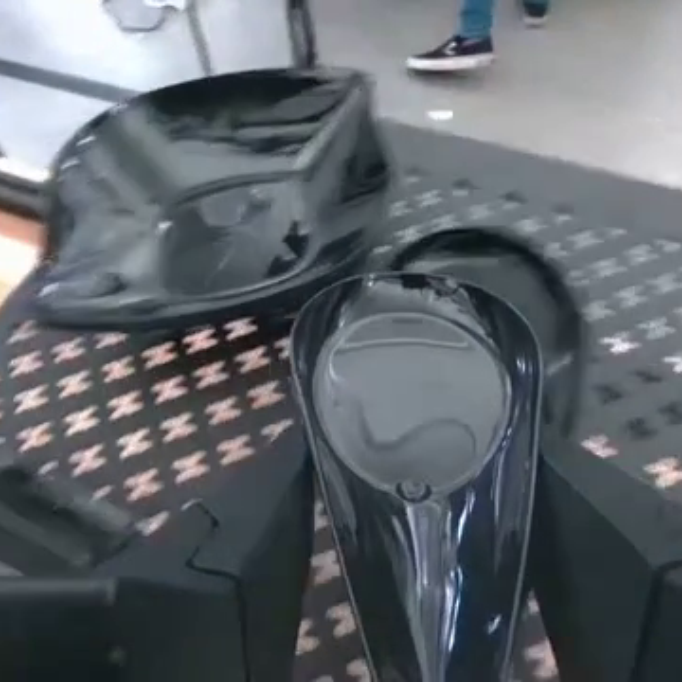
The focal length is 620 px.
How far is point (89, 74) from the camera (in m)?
1.84
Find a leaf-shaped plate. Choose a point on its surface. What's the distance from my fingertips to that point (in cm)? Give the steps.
Where the fingertips would meet: at (416, 449), depth ≈ 10.9 cm
Leaf-shaped plate: at (211, 190), depth ≈ 16.8 cm
Forward = object depth - fingertip depth = 16.8 - 10.9 = 5.9 cm
Right of the fingertips ≈ -5.0 cm
Down from the fingertips ≈ -6.1 cm
Straight-line distance = √(forward² + right² + down²) = √(5.9² + (-5.0)² + (-6.1)²) = 9.8 cm
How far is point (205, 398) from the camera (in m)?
0.16
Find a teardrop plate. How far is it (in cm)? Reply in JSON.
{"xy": [408, 410], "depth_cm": 9.7}
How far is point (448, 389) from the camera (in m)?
0.10
